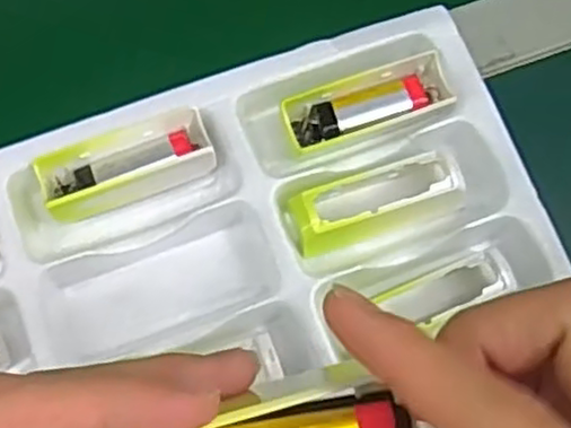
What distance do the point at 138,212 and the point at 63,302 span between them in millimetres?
54

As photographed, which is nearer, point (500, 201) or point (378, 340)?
point (378, 340)

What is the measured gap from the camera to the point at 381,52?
37.7cm

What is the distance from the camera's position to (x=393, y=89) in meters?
0.372

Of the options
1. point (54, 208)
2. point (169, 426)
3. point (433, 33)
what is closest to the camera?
point (169, 426)

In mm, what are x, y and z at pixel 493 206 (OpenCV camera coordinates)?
(97, -4, 367)

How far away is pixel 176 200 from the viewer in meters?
0.373

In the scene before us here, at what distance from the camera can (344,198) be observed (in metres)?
0.379

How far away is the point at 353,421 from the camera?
17.3cm

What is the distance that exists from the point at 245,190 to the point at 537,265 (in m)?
0.136

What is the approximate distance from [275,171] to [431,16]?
107 millimetres

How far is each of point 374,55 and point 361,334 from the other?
0.762 ft

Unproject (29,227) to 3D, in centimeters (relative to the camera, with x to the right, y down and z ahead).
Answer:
(-12.0, 0.6, 36.5)

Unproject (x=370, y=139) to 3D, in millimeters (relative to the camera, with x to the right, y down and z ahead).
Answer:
(40, -35, 370)

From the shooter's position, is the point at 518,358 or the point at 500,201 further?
the point at 500,201

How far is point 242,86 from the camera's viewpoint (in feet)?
1.218

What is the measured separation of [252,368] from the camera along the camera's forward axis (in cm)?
19.2

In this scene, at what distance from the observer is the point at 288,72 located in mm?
374

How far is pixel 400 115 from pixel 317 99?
0.130ft

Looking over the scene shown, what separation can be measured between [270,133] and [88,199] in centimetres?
9.4

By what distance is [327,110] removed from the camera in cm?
37.0

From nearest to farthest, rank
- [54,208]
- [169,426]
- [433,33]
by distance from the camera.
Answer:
[169,426] < [54,208] < [433,33]

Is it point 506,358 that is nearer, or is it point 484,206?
point 506,358
